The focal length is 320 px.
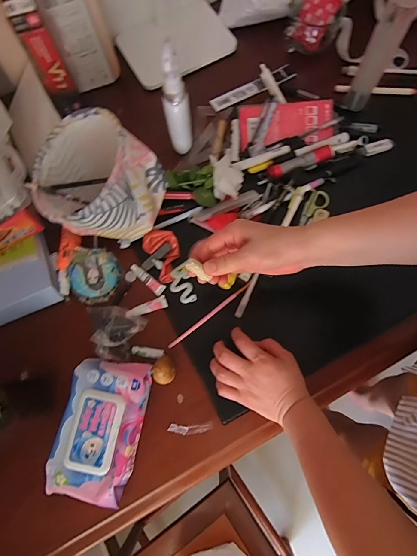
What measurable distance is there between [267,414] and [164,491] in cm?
17.9

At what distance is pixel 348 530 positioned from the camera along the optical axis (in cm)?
27.9

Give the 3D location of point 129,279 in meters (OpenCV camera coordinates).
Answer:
(-0.129, 0.003, 0.522)

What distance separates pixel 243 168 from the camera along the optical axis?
548mm

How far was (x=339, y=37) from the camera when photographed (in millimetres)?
628

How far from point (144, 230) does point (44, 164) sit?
0.169 meters

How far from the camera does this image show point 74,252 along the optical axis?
19.95 inches

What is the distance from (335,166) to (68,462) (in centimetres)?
60.7

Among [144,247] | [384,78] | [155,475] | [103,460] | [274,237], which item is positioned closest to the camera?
[274,237]

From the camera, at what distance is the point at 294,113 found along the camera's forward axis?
0.567m

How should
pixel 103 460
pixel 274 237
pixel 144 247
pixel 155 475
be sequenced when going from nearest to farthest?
1. pixel 274 237
2. pixel 103 460
3. pixel 155 475
4. pixel 144 247

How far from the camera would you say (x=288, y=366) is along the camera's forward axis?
44.2 cm

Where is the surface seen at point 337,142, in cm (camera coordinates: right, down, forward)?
(22.7, -23.9, 56.4)

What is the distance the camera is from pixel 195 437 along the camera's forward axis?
18.15 inches

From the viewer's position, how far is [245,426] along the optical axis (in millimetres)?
458

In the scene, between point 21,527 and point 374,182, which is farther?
point 374,182

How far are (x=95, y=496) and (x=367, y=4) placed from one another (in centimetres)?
100.4

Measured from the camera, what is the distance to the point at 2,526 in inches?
16.93

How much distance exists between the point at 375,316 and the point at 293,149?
0.353 meters

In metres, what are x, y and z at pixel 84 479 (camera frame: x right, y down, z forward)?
(-0.156, 0.253, 0.405)

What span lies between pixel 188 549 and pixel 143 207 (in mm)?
752

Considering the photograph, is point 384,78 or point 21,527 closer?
point 21,527
